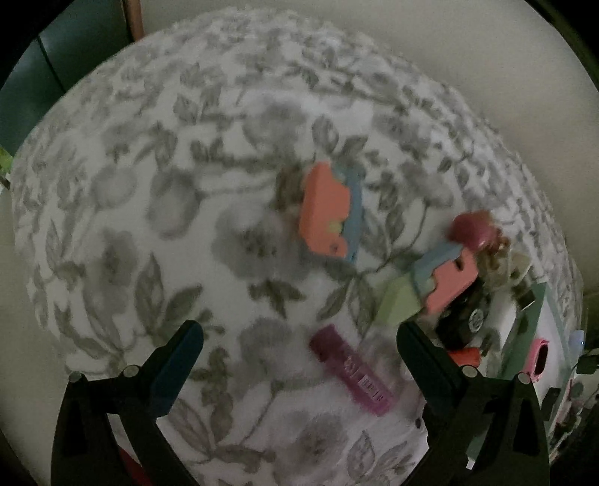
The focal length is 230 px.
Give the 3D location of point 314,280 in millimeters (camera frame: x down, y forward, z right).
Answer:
(16, 155, 11)

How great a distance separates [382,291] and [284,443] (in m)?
0.13

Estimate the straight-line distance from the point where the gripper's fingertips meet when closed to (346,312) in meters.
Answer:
0.04

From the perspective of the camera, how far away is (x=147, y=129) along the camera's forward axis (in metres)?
0.17

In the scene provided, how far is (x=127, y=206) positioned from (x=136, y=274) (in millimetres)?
60

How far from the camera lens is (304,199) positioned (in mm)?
152

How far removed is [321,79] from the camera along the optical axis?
216mm

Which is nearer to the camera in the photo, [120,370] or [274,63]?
[120,370]

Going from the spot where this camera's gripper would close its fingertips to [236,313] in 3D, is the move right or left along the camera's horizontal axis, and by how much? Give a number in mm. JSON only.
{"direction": "left", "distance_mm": 40}

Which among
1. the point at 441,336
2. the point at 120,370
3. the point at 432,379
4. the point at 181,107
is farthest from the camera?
the point at 181,107

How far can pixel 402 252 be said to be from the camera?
17.0cm

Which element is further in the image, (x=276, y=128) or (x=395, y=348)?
(x=276, y=128)

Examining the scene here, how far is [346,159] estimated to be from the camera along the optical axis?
0.18m

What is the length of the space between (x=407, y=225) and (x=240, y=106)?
0.19m

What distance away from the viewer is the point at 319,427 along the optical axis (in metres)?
0.13

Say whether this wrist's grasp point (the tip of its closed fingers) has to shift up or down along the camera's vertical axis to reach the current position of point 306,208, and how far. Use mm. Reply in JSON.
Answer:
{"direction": "up", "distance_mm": 66}

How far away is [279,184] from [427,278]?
131 mm

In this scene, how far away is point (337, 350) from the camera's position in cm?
13.4

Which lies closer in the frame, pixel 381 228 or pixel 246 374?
pixel 246 374

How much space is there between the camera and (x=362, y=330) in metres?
0.15

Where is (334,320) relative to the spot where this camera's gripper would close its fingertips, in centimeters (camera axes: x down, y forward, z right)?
(0.8, 1.9, 2.4)

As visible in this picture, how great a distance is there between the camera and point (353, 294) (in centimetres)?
15.6

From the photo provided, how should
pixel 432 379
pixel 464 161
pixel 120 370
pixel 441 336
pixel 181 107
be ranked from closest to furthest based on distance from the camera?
pixel 432 379 → pixel 120 370 → pixel 441 336 → pixel 181 107 → pixel 464 161

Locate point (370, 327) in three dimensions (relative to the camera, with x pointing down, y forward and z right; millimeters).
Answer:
(50, 151, 51)

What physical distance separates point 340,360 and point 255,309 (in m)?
0.06

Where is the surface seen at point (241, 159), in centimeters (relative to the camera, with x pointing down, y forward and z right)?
(-7.9, 17.1, -4.6)

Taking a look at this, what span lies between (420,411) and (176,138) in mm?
320
